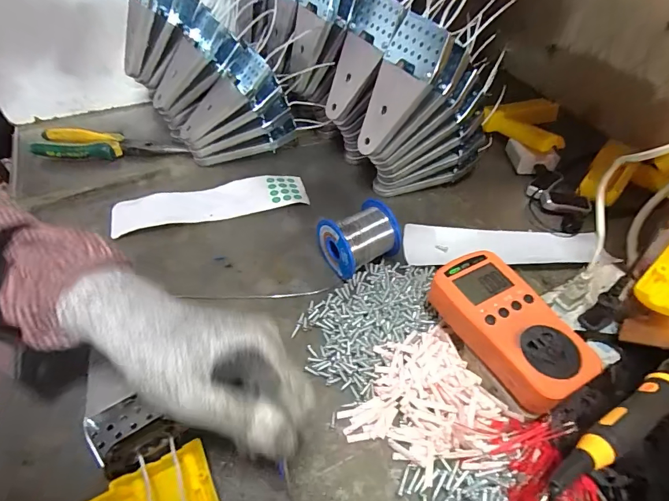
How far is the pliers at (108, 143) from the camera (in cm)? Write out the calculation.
Edge pixels: (29, 144), (186, 148)
Real size across the view ≈ 20.8 cm
Apparent size = √((186 - 29)² + (148 - 144)²) = 157 px
Focal length ≈ 400 px
Depth = focal length · real size / apparent size = 400 · 20.8 / 157 = 53.0 cm
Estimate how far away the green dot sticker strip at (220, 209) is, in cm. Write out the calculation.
Edge pixels: (111, 220), (304, 187)
Real size across the view ≈ 23.2 cm
Apparent size = √((304 - 111)² + (220 - 187)²) = 196 px
Depth = focal length · real size / apparent size = 400 · 23.2 / 196 = 47.3 cm
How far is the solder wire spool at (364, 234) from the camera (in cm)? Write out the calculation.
Edge pixels: (322, 255), (395, 216)
Real size across the view ≈ 8.5 cm
Apparent size = √((395 - 322)² + (255 - 216)²) = 83 px
Depth = focal length · real size / apparent size = 400 · 8.5 / 83 = 41.0 cm
